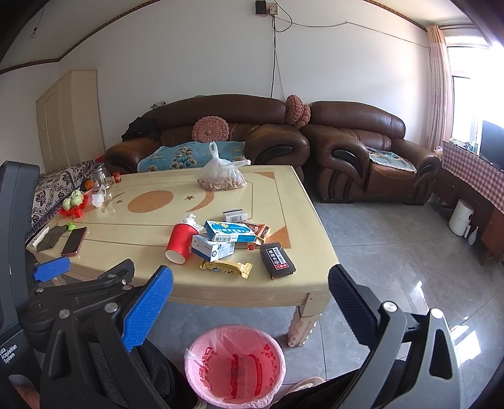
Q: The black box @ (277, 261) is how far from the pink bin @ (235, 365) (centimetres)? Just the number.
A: 50.4
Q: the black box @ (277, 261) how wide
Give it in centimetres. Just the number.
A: 5.5
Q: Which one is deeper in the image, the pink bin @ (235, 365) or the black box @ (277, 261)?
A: pink bin
